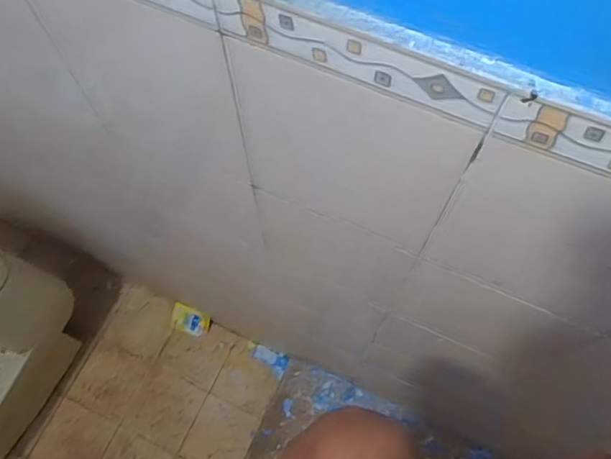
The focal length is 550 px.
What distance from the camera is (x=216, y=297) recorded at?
1843mm

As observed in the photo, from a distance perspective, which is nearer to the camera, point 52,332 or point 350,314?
point 52,332

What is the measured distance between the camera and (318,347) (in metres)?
1.753

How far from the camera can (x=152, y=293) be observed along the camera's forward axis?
1825mm

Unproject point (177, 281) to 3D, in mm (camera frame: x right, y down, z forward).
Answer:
(-428, 175, 1851)

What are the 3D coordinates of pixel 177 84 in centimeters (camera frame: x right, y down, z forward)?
(-40.2, -45.3, 172.6)

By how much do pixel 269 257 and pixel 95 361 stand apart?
2.083 ft

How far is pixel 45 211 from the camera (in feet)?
5.686

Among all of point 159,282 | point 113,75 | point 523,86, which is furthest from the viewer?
point 159,282

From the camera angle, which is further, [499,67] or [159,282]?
[159,282]

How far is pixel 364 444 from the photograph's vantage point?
0.440 m

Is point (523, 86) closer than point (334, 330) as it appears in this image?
Yes

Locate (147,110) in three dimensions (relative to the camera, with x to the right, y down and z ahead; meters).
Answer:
(-0.497, -0.375, 1.739)

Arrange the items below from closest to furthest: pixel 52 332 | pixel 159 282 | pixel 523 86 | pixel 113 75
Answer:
pixel 523 86 < pixel 52 332 < pixel 113 75 < pixel 159 282

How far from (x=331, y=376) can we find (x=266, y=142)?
76.8cm

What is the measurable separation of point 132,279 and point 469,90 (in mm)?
1648

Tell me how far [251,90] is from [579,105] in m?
1.500

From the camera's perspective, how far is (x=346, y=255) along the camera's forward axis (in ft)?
5.798

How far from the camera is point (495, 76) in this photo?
31.7cm

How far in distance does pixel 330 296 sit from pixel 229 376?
408 mm

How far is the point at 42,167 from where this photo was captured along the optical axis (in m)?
1.674

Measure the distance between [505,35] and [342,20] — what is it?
95 millimetres

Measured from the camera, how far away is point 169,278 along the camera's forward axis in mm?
1848
